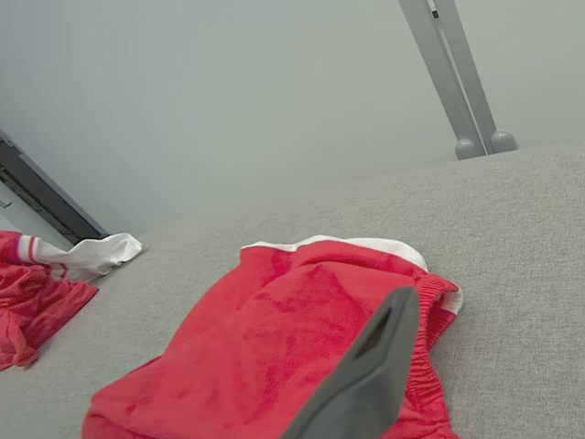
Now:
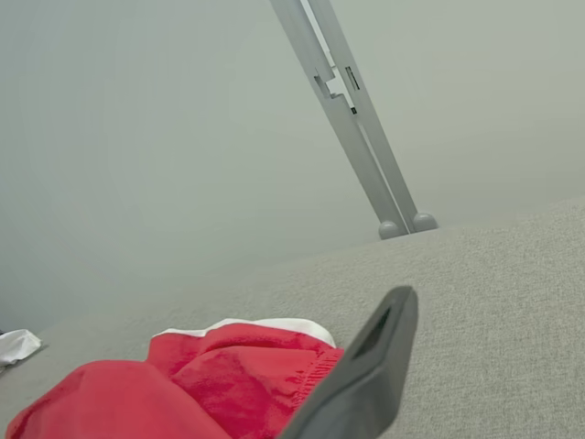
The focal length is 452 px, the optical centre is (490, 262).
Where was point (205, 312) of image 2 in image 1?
[294, 225]
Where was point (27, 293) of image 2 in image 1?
[127, 197]
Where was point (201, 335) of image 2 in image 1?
[292, 250]
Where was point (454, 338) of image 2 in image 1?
[554, 271]
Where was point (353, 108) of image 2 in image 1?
[435, 12]
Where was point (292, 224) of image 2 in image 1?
[369, 139]
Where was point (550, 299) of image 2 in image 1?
out of view
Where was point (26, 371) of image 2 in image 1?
[130, 273]
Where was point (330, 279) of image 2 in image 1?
[415, 199]
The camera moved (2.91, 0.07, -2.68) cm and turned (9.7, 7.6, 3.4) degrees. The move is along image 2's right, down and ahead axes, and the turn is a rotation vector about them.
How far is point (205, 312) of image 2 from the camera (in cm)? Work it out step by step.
Same point in image 1: (294, 225)
Lens distortion: small
Corrected for the turn = (294, 225) rotated by (-9.7, -7.6, -3.4) degrees = (218, 316)
Parallax in x = 218 - 205 = 13 px
Pixels from centre = 218 - 490 = -272 px
Depth = (focal length * move right - pixels from centre * move ahead) / parallax = (452 * 2.91 - (-272) * (-2.68)) / 13 = (1315.32 - 728.96) / 13 = 586.36 / 13 = 45.1 cm
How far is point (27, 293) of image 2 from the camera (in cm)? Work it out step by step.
Same point in image 1: (127, 197)
Lens distortion: too large to triangulate
Depth by eye: about 94.8 cm
